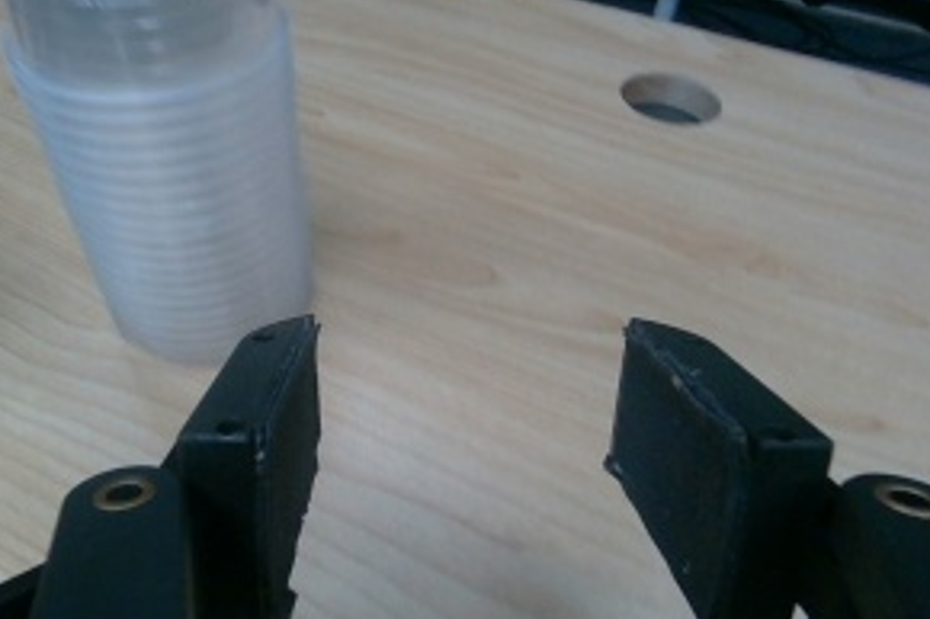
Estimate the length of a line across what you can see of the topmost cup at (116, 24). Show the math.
Actual size ≈ 5.7 cm
Edge pixels: (14, 24), (270, 24)
Size in pixels = 270 - 14 = 256 px
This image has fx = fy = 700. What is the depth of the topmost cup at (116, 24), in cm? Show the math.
Distance from the camera = focal length * actual size / size in pixels = 700 * 5.7 / 256 = 15.6 cm
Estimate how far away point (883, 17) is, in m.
1.731
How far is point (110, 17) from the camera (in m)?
0.146
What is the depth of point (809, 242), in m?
0.281
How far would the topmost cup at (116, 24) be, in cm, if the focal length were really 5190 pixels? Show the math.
Distance from the camera = focal length * actual size / size in pixels = 5190 * 5.7 / 256 = 115.6 cm
